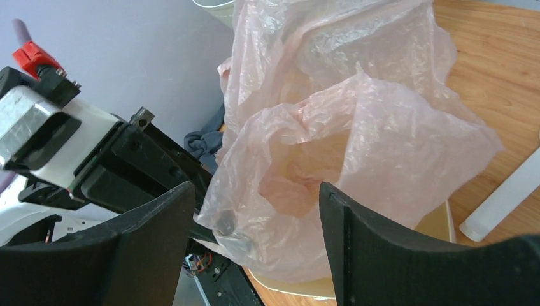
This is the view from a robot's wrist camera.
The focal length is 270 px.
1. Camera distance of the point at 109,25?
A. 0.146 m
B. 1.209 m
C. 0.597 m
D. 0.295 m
C
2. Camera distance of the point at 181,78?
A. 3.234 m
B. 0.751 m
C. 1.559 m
B
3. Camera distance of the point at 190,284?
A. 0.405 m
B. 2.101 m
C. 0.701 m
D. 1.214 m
C
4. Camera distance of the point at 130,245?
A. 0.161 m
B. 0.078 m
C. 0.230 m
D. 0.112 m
B
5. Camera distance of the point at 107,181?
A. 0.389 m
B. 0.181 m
B
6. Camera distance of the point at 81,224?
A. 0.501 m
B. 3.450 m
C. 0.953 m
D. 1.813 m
A
